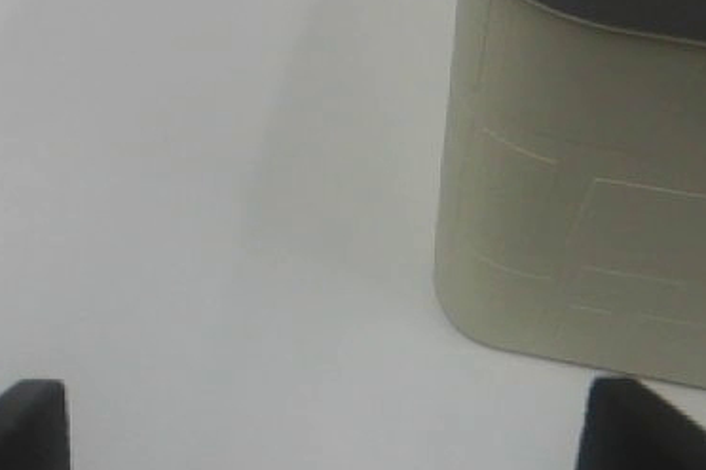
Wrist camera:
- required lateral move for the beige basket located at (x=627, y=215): right
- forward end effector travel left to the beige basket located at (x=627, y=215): 18.0cm
